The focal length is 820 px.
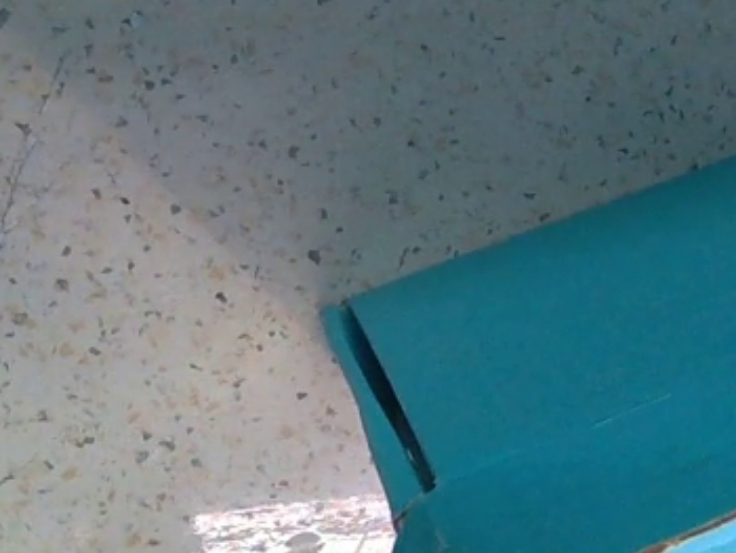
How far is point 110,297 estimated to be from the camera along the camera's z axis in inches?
8.94

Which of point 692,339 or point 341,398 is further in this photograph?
point 341,398

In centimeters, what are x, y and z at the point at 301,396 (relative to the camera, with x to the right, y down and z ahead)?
(-1.9, 3.4, 23.5)

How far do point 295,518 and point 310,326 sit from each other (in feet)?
0.19

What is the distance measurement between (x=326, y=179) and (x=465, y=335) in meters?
0.08

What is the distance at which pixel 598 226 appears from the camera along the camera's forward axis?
0.21 metres

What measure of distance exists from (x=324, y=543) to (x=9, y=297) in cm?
11.1

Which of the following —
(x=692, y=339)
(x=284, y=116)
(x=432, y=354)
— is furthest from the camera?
(x=284, y=116)

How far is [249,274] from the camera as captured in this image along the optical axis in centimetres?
23.0

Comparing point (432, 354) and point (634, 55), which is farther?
point (634, 55)

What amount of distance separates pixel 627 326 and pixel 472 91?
0.345 ft

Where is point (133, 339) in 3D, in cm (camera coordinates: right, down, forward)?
(-6.3, 1.8, 22.9)

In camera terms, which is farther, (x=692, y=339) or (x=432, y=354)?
(x=432, y=354)

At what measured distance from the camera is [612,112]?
0.767 ft

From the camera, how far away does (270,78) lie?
0.22 meters

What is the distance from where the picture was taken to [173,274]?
228 millimetres

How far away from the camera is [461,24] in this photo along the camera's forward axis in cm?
22.7

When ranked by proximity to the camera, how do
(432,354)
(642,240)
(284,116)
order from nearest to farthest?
(432,354) < (642,240) < (284,116)

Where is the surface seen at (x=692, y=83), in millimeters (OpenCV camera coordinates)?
(95, -56, 235)

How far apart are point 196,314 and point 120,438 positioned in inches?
1.62

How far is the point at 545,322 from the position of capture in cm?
16.0

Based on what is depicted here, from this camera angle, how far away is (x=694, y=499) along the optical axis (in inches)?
3.77

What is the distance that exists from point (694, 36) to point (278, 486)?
0.583ft
